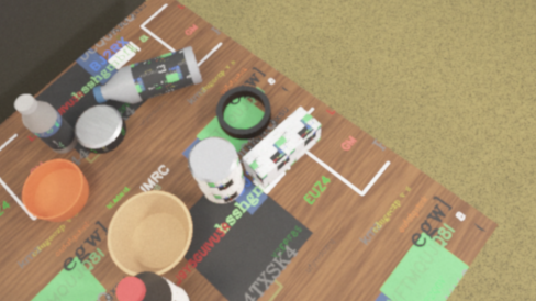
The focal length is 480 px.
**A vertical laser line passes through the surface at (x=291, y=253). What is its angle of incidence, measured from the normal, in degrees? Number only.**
0

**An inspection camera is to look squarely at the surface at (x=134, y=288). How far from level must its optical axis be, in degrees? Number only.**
89

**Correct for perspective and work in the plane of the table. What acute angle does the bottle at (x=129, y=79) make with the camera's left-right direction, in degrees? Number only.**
18

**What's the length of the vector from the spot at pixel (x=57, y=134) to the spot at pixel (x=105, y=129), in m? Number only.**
0.079

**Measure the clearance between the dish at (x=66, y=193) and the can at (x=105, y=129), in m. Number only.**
0.035

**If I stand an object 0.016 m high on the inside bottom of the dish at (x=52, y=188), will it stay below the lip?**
Yes

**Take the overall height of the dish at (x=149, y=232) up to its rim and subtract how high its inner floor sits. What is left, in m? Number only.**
0.051

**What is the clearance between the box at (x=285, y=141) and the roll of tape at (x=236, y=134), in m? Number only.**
0.032

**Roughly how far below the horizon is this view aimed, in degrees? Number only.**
67

